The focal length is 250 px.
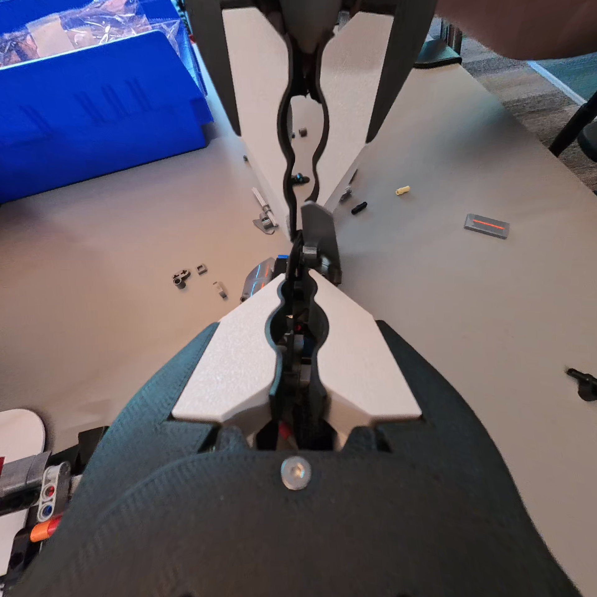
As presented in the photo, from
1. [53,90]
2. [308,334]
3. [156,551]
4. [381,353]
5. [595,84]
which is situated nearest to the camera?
[156,551]

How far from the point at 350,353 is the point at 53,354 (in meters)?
0.239

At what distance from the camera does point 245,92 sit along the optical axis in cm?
10.8

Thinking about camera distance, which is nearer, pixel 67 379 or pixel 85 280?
pixel 67 379

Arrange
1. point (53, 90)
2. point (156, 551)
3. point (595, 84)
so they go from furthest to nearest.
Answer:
point (595, 84) > point (53, 90) > point (156, 551)

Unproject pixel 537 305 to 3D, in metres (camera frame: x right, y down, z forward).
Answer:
(0.173, 0.005, 0.181)

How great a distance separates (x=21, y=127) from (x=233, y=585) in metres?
0.368

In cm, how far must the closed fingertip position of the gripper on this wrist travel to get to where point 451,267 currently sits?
13.2

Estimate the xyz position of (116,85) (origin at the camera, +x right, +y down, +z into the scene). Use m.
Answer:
(-0.162, -0.190, 0.223)

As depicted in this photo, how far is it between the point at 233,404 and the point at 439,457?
5.0 centimetres

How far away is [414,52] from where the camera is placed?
3.80 inches

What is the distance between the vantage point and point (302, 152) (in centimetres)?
28.0

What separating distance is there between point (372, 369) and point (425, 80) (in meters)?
0.416

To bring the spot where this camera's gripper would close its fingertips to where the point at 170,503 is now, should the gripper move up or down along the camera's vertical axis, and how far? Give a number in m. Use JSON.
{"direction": "down", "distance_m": 0.052}

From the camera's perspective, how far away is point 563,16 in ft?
0.641

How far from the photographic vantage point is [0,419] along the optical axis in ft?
0.566

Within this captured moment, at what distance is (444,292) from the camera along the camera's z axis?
0.192 meters

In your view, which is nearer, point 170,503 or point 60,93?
point 170,503

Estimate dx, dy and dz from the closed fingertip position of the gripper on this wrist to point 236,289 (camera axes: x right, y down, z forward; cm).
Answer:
(-5.1, 0.8, 5.7)

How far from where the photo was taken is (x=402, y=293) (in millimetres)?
194

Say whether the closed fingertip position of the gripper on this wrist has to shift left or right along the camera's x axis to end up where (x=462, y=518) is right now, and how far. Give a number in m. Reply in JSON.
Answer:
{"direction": "right", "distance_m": 0.028}

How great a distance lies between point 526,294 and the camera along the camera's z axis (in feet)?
0.608

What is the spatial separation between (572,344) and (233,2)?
260 millimetres

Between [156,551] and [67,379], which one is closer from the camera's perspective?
[156,551]

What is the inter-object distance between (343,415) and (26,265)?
1.077 feet

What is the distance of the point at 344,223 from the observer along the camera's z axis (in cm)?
23.0

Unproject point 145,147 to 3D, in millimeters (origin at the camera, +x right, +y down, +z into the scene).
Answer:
(-169, -167, 277)
